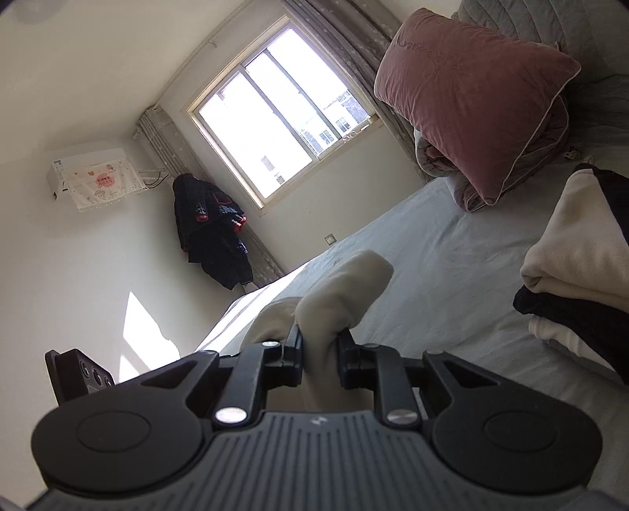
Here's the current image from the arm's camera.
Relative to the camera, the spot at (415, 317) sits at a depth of 51.2cm.
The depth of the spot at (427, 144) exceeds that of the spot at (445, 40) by 23.5cm.
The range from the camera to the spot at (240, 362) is 8.1cm.
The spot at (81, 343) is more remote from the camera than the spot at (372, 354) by 126.5cm.
